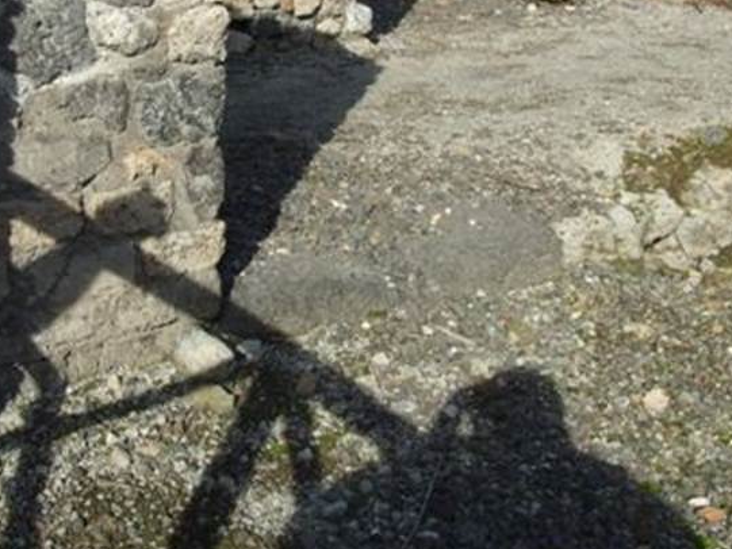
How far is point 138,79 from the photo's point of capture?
314 cm

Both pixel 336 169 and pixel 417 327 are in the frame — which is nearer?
pixel 417 327

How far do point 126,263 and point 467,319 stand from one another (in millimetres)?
1181

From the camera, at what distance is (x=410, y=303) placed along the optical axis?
12.8ft

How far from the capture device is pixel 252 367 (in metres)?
3.53

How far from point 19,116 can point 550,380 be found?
5.78ft

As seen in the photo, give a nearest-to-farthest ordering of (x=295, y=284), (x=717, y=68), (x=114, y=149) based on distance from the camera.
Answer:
(x=114, y=149), (x=295, y=284), (x=717, y=68)

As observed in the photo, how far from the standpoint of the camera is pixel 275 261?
154 inches

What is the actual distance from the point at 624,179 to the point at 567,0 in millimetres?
3745

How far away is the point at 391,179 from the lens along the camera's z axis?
15.0 ft

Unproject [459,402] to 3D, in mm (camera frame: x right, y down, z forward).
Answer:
(275, 376, 3475)

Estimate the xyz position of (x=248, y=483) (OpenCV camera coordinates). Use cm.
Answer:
(-31, 54, 305)

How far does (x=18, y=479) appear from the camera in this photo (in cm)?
293

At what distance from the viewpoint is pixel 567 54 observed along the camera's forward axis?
6.91m

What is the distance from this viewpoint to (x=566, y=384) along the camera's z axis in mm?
3594

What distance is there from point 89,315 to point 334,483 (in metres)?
0.85

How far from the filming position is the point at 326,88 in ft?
19.5

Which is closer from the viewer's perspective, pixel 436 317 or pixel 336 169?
pixel 436 317

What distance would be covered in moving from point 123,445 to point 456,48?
4504 mm

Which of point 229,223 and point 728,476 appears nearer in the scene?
point 728,476

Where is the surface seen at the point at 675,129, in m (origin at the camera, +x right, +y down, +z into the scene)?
(1.43, -0.68, 5.38)

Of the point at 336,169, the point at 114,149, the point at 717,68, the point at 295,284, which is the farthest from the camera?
the point at 717,68

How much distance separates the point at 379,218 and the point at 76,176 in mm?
1417
